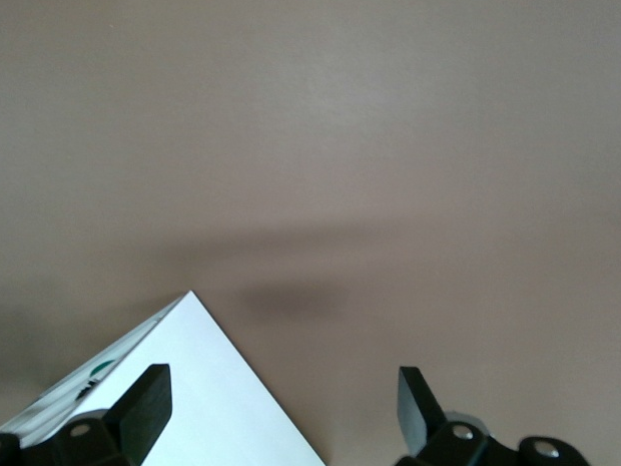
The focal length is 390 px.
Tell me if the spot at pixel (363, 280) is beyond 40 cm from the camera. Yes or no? Yes
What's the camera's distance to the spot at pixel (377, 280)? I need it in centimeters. 51.1 cm from the camera.
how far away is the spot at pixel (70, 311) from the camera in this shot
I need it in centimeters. It's roughly 52.7 cm from the lens.
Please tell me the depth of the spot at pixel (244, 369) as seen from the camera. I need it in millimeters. Close to 518 mm.
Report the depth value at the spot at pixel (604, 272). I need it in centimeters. Estimated at 50.3 cm.
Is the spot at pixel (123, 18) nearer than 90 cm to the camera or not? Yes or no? Yes
